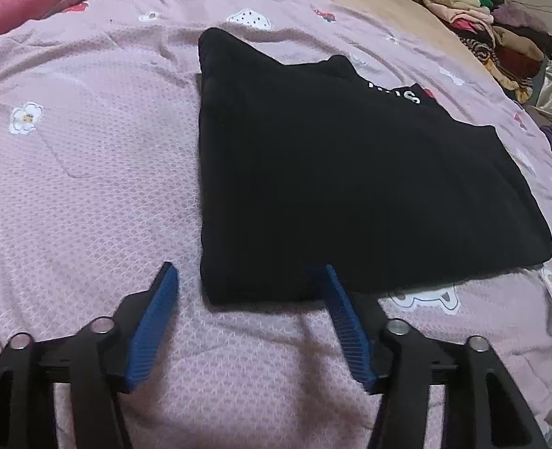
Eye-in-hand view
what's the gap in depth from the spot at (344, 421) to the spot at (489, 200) about 130mm
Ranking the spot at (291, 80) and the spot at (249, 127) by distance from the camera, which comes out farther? the spot at (291, 80)
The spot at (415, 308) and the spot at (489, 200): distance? about 176mm
